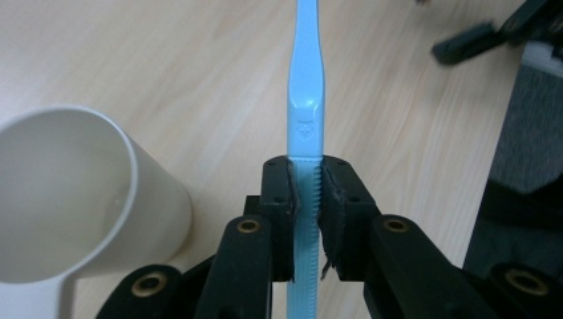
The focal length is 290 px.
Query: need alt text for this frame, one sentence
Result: A black gripper holds a blue toothbrush-like handle above a light wood table, with a white cup to the left.
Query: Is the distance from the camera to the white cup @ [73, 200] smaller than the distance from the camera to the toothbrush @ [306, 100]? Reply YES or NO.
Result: NO
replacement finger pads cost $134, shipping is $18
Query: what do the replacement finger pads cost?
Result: $134
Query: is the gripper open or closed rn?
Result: The gripper is closed, with its jaws pinching an object.
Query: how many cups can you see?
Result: There is one cup in view.
